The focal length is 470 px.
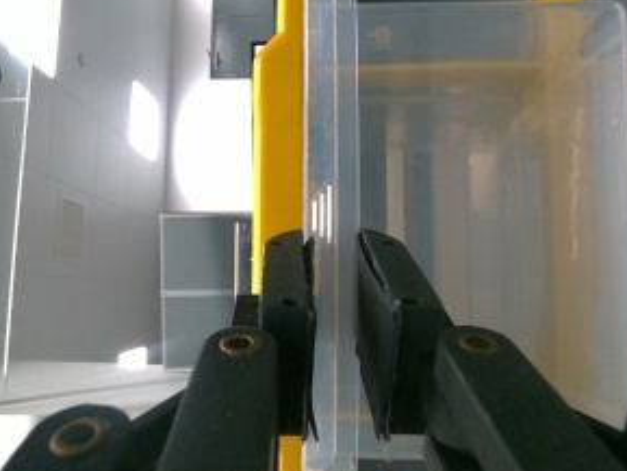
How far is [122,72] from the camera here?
3.23 metres

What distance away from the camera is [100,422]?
60 millimetres

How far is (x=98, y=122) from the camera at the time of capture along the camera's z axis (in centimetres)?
293.3

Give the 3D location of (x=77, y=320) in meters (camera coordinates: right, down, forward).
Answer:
(-1.368, 0.489, 2.616)

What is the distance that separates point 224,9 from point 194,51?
445 millimetres

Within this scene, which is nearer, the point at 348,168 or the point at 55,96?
the point at 348,168

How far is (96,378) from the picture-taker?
72.61 inches

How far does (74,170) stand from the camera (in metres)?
2.67

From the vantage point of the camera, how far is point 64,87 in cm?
260.6

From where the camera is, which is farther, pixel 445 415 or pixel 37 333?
pixel 37 333

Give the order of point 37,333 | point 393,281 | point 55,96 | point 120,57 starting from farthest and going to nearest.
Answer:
point 120,57 → point 55,96 → point 37,333 → point 393,281

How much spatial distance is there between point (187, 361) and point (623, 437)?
199.5 centimetres

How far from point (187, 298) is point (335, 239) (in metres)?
1.89

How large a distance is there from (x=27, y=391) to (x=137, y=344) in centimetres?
174.7

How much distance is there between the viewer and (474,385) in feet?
0.22

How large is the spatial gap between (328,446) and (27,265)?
260.5 cm

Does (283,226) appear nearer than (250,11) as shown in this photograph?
Yes

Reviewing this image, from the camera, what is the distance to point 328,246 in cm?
9.5

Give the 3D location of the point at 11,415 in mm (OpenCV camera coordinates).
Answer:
(-836, 500, 1233)

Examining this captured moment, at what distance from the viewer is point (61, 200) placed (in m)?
2.54

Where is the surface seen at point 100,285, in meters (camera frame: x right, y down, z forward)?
(-1.331, 0.312, 2.849)

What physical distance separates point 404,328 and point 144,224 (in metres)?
3.59

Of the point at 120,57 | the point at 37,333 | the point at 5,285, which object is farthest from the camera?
the point at 120,57
